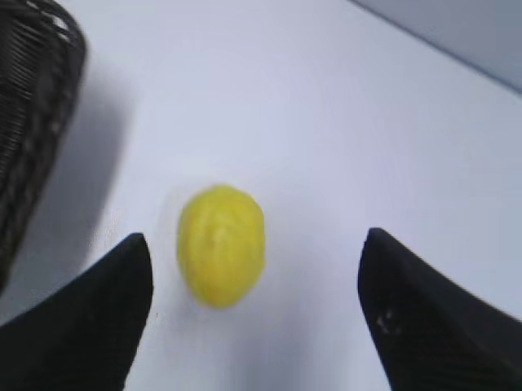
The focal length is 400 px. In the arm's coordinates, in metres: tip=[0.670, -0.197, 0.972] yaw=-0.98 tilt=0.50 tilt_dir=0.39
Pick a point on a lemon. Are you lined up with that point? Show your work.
Lemon: pixel (221, 243)
Spot straight below the gripper: (233, 235)
Gap right in the image ≈ -0.008 m
Gap up in the image ≈ -0.004 m
Image right, in the arm's axes = (cos(yaw), sin(yaw)) = (cos(-0.98), sin(-0.98)) = (0.557, -0.830)
Image up, in the arm's axes = (-sin(yaw), cos(yaw)) = (0.830, 0.557)
Move = gap right × image right + gap up × image up = -0.008 × (0.557, -0.830) + (-0.004) × (0.830, 0.557) = (-0.008, 0.004) m
New position = tip + move = (0.670, -0.197) + (-0.008, 0.004) = (0.662, -0.193) m
Length of the move = √((-0.008)² + 0.004²) = 0.009 m
Lined up (within 0.02 m)? 0.009 < 0.02, so yes
